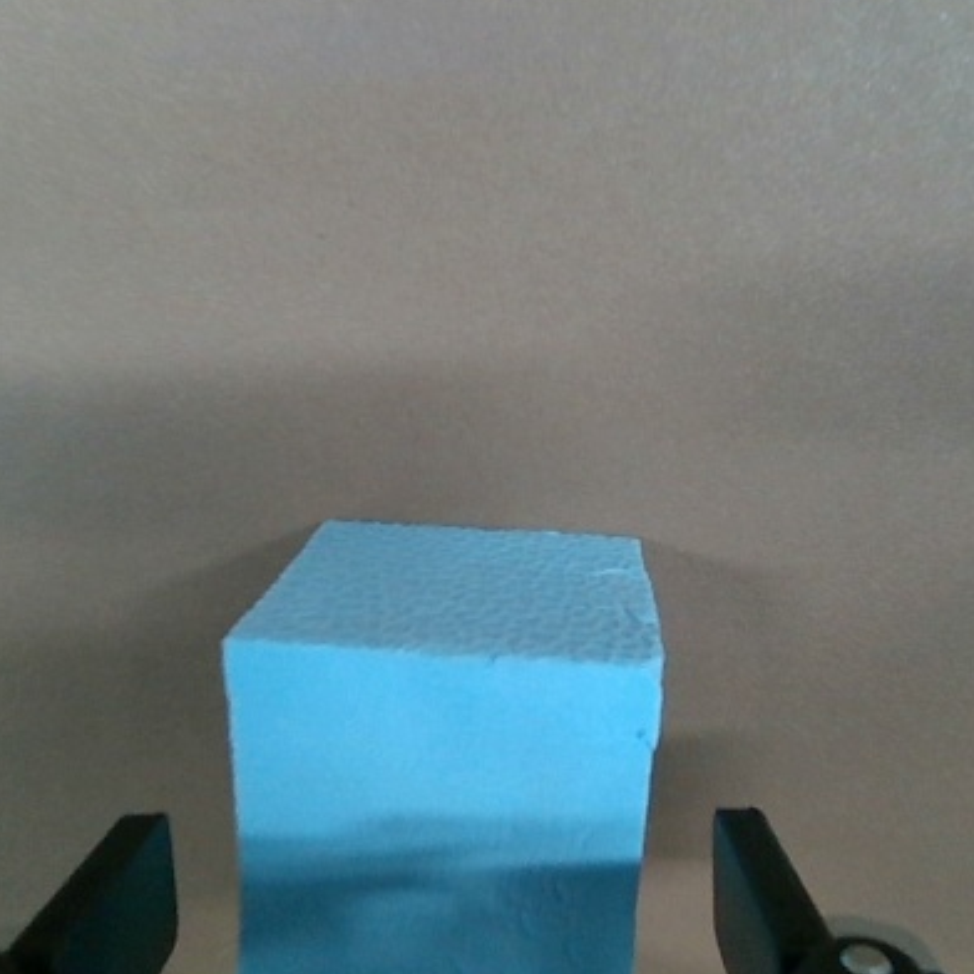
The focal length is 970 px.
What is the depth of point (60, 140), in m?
0.179
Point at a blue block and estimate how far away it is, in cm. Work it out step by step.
Location: (443, 691)
Edge pixels: (235, 764), (646, 797)
Span in the image = √((646 - 235)² + (797 - 764)²) = 412 px
True span ≈ 5.8 cm
Depth = focal length × true span / span in the image = 970 × 5.8 / 412 = 13.7 cm
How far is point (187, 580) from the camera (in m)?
0.197
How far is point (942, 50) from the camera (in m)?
0.163
